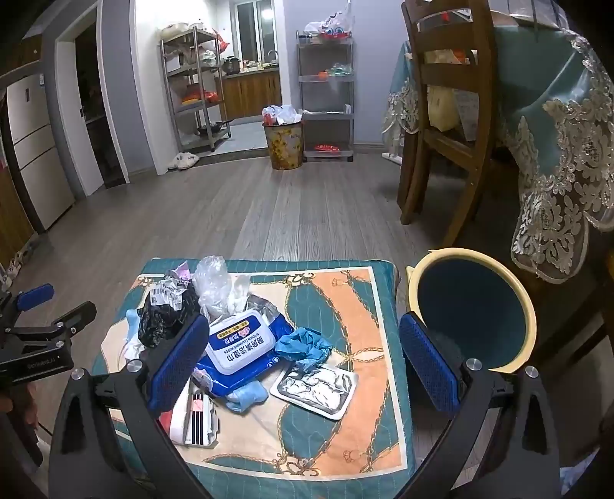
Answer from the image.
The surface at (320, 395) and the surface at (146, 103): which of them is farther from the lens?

The surface at (146, 103)

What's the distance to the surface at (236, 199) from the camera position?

114.3 cm

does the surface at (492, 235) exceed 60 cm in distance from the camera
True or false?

True

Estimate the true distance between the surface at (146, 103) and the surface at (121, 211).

89.7 cm

